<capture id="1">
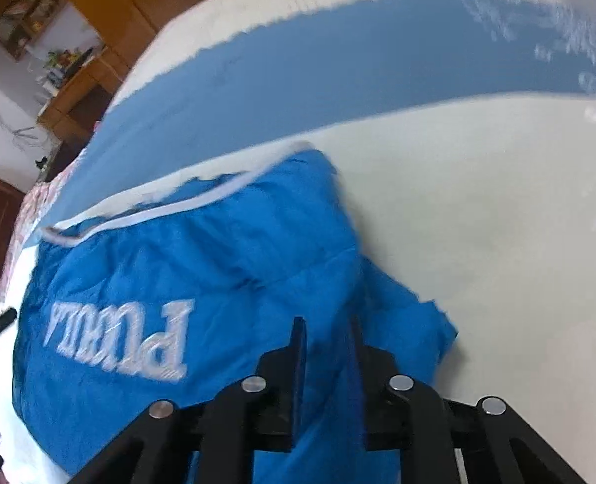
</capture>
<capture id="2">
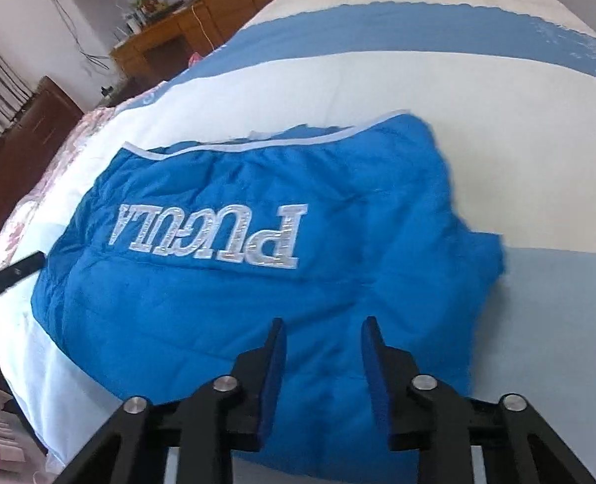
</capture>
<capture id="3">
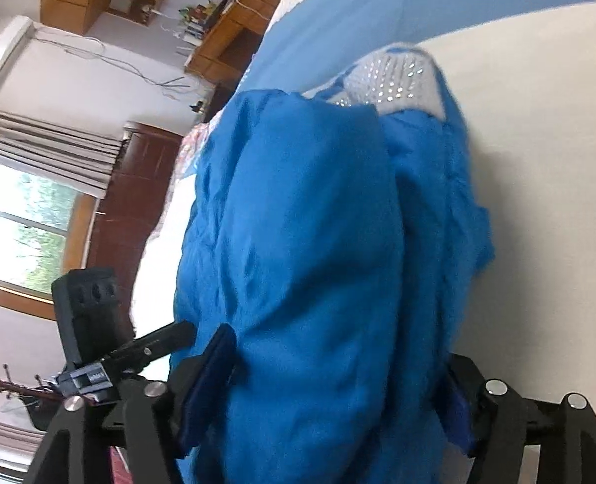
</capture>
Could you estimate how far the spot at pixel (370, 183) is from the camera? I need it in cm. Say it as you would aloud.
eight centimetres
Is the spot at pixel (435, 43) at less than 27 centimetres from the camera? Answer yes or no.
yes
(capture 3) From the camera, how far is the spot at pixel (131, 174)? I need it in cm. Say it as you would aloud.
two hundred sixteen centimetres
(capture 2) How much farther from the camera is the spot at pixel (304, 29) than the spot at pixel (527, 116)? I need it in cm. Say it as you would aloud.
twenty-eight centimetres
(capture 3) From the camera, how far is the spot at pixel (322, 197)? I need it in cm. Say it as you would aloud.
eight centimetres
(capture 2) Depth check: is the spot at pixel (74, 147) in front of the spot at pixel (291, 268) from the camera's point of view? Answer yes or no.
no
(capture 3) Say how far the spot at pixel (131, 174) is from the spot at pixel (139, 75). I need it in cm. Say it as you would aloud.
ninety-six centimetres
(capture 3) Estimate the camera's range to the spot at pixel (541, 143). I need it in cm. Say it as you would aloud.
ten centimetres
